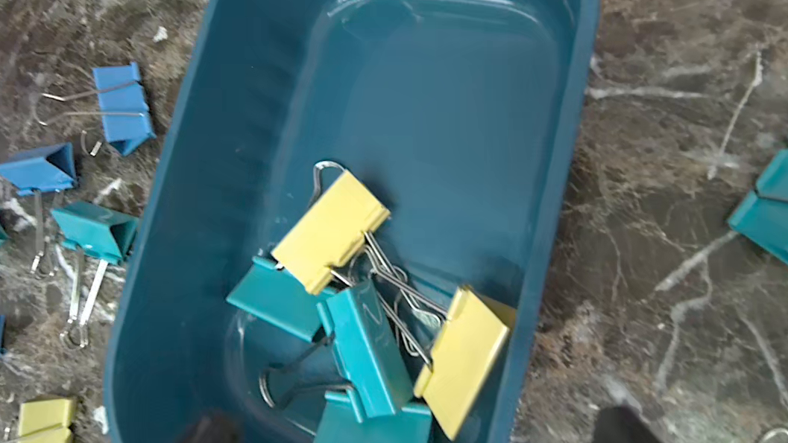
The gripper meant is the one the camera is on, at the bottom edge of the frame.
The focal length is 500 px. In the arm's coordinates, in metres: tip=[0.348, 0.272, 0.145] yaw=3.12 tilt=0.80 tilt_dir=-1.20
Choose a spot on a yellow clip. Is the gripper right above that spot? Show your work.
Yellow clip: at (469, 345)
Going straight down, the gripper lands at: (486, 387)
Offset right in the image ~ -0.016 m
Offset up in the image ~ 0.008 m
Image right, in the arm's axes = (cos(yaw), sin(yaw)) = (cos(3.12), sin(3.12)) = (-1.000, 0.022)
Image up, in the arm's axes = (-sin(yaw), cos(yaw)) = (-0.022, -1.000)
Move = offset right * image right + offset up * image up = -0.016 * (-1.000, 0.022) + 0.008 * (-0.022, -1.000) = (0.016, -0.008) m
New position = tip + move = (0.348, 0.272) + (0.016, -0.008) = (0.364, 0.264) m
Distance to move = sqrt(0.016**2 + (-0.008)**2) = 0.018 m
Lined up (within 0.02 m)? 0.018 < 0.02, so yes
